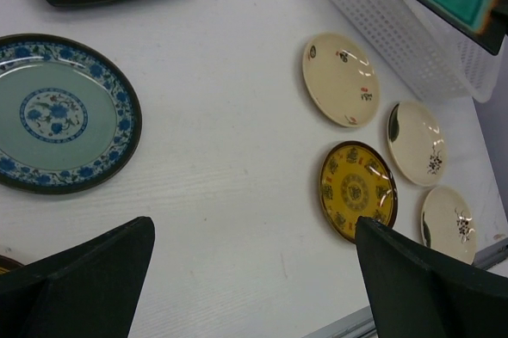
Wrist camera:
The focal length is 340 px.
the yellow-brown round plate at 1,264 lateral side vs the fingertips: left
gripper advance to level with the yellow plate at 356,181: 232 mm
the blue-patterned plate at 66,115 sideways distance from gripper: 181 mm to the left
viewer distance to the blue-patterned plate at 66,115: 311 mm
remaining stroke from the jaw tips to the yellow-brown round plate at 1,264: 37 mm
the yellow plate at 356,181 left or right of hand: right
